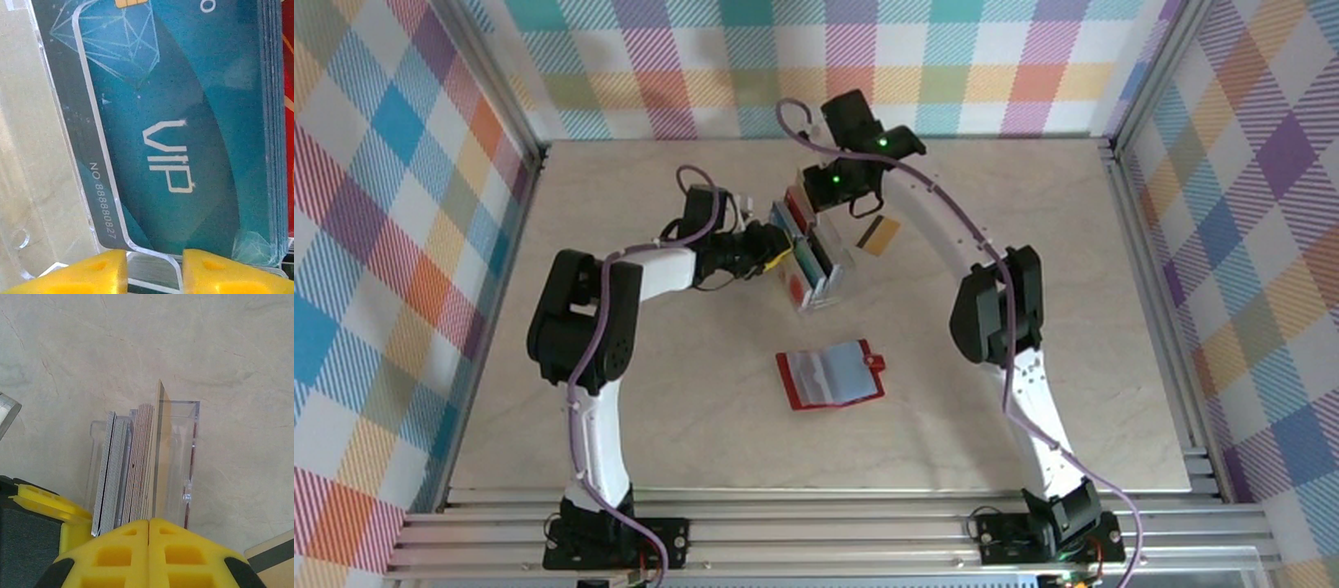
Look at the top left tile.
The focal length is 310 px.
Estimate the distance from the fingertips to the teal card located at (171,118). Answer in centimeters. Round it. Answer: 5 cm
